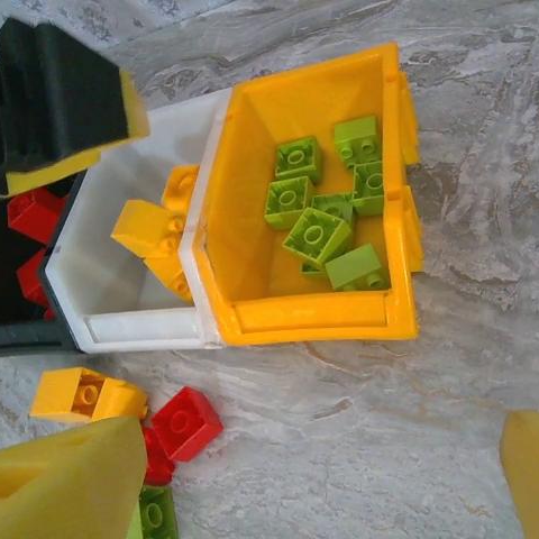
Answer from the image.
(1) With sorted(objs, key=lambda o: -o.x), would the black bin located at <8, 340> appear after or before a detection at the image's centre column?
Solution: after
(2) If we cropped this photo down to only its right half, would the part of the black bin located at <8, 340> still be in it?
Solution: no
